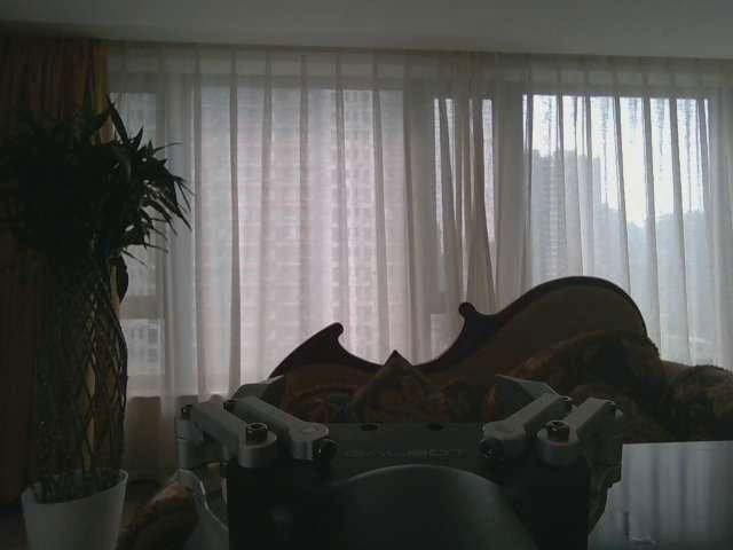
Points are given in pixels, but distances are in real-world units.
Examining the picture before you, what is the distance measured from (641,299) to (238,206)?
2.328m

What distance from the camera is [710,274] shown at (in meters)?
2.612

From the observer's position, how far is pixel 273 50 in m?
2.437

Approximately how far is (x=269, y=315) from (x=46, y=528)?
1.253 m

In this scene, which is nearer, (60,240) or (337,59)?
(60,240)

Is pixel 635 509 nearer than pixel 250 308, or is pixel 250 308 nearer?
pixel 635 509

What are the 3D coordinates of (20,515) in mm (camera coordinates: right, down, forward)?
(-1584, 1081, 2033)

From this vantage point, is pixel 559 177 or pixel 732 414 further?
pixel 559 177

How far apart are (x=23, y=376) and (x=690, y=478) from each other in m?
2.592

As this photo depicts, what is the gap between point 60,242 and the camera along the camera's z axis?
5.246ft

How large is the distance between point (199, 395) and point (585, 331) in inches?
73.05

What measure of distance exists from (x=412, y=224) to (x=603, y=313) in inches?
41.88

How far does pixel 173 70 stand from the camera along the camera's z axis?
241.8cm

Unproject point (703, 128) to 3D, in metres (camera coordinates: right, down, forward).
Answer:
(1.998, -0.887, 2.644)

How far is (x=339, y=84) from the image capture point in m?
2.479

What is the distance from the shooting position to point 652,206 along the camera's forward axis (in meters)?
2.596

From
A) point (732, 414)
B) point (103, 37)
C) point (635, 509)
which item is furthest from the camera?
point (103, 37)

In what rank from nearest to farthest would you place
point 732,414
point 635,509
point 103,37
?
point 635,509, point 732,414, point 103,37

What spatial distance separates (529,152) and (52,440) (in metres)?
2.606

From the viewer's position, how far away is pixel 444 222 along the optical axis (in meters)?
2.505

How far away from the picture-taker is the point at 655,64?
263.1 centimetres

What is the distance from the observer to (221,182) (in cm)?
241.9

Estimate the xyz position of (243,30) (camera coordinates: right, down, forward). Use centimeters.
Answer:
(-60.7, -121.5, 219.0)
